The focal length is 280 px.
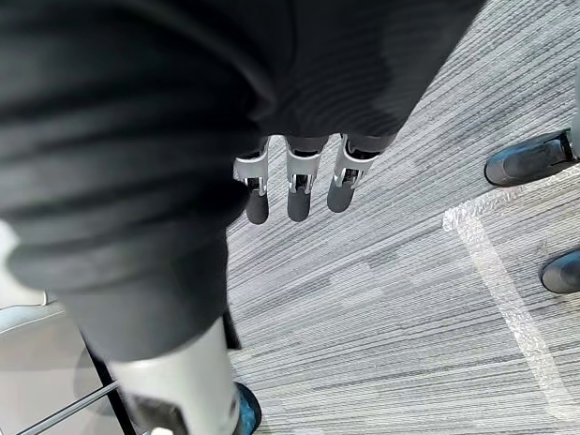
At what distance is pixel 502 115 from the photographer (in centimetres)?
48.3

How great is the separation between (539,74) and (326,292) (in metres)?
0.567

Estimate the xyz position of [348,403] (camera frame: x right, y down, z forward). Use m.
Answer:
(0.155, 0.498, 0.735)

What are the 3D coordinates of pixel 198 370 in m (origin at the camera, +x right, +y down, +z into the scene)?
(-0.025, 0.041, 0.073)

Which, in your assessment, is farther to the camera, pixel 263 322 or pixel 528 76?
pixel 263 322

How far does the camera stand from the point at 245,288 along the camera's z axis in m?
0.864

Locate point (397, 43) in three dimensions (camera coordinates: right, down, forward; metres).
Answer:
(0.019, -0.030, 0.052)

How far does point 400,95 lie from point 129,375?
0.093 metres

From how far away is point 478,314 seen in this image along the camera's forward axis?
0.539 m

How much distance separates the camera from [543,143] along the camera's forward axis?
44.4 centimetres

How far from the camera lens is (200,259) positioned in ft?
0.192

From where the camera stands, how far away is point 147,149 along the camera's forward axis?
4.4cm

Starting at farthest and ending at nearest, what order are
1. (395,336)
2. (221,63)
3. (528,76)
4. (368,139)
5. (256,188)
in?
(395,336) > (528,76) > (256,188) > (368,139) > (221,63)

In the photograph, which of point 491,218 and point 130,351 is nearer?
point 130,351

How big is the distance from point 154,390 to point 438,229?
582 millimetres

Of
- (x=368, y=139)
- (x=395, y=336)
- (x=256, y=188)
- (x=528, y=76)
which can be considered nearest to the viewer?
(x=368, y=139)

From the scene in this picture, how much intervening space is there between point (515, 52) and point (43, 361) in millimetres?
1650

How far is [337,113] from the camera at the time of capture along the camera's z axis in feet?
0.222

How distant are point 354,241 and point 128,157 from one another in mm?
632

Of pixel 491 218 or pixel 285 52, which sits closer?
pixel 285 52

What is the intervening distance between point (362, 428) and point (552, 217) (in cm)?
65.9

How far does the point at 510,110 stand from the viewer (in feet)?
1.565

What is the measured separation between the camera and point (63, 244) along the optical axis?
4.5cm
